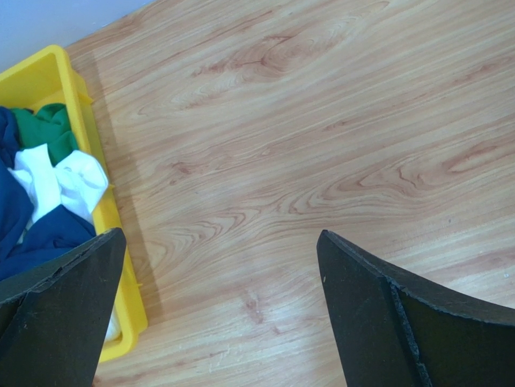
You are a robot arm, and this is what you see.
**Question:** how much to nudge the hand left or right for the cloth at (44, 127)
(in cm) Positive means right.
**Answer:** -20.0

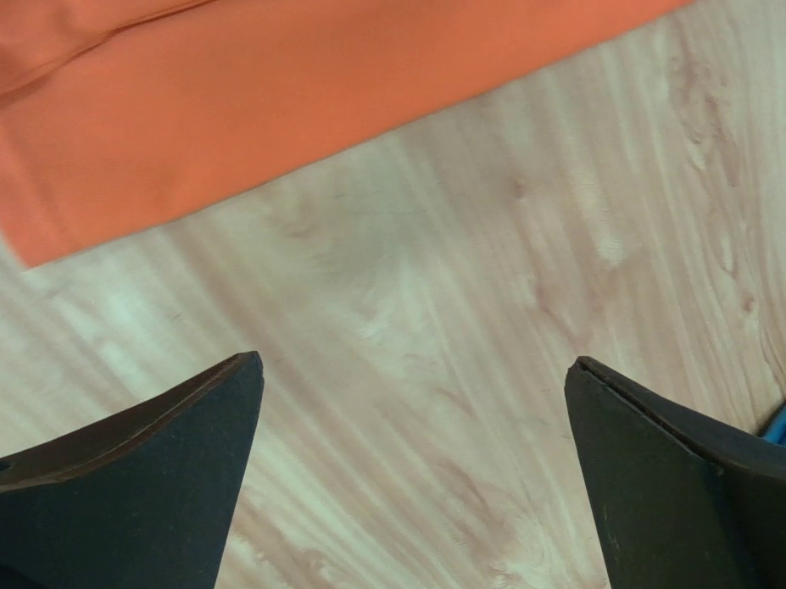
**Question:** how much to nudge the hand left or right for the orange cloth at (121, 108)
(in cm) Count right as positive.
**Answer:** -10.3

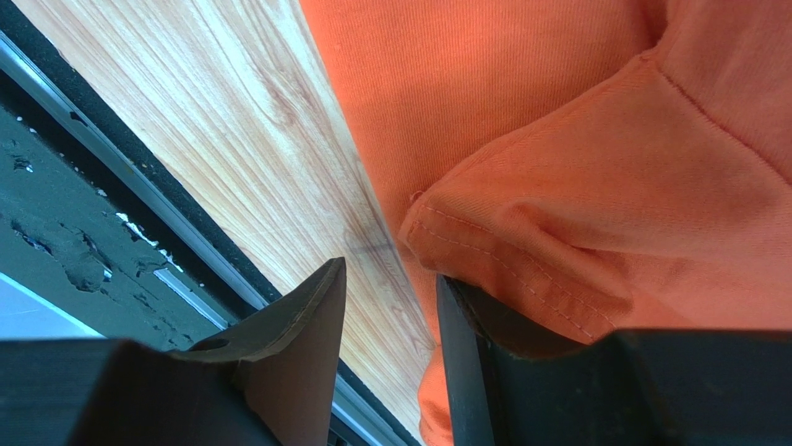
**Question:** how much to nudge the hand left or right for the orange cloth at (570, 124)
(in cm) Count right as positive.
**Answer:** +4.4

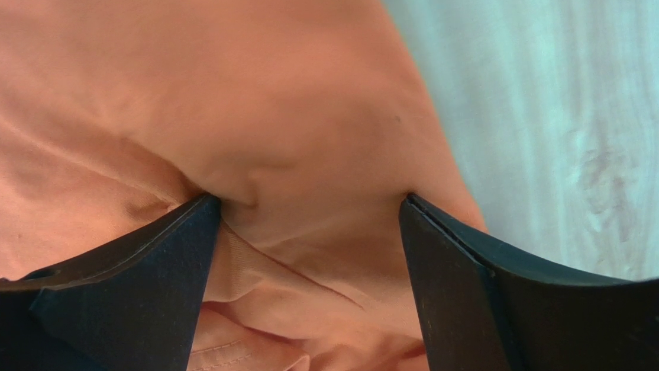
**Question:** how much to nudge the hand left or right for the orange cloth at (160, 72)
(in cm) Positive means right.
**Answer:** -4.8

